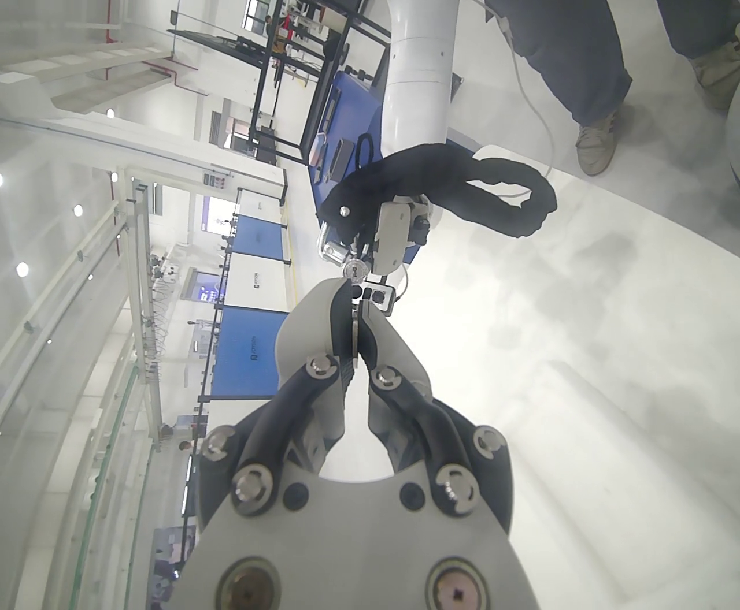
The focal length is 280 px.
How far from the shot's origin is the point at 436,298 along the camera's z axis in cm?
63.1

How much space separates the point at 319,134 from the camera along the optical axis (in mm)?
1145

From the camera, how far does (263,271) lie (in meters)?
4.809

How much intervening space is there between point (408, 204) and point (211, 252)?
7.396m

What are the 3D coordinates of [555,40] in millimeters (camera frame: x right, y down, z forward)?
(443, -599, 563)

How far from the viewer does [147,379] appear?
5.589 meters

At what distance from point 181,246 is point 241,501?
305.78 inches

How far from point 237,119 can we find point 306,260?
442.5 centimetres

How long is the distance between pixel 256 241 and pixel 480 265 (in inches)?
210.99

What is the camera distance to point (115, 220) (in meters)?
5.520

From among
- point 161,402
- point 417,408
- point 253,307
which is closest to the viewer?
point 417,408

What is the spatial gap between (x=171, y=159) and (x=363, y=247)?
6.889 metres

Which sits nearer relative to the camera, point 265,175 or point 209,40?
point 209,40

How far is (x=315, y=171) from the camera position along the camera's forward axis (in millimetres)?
1203

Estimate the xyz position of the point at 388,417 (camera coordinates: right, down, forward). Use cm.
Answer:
(0.9, 3.4, 8.3)

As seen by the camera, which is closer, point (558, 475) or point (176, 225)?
point (558, 475)

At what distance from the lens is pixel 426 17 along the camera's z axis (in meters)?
0.254

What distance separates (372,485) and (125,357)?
7.467 meters

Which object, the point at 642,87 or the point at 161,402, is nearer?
the point at 642,87

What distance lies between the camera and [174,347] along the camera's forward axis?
566.0 centimetres

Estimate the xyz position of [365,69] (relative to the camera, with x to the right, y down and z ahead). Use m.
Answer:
(0.064, -2.684, 3.041)

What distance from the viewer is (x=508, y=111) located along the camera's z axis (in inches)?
51.98

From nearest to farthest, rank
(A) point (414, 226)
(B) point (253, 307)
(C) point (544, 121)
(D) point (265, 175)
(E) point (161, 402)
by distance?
(A) point (414, 226), (C) point (544, 121), (B) point (253, 307), (E) point (161, 402), (D) point (265, 175)
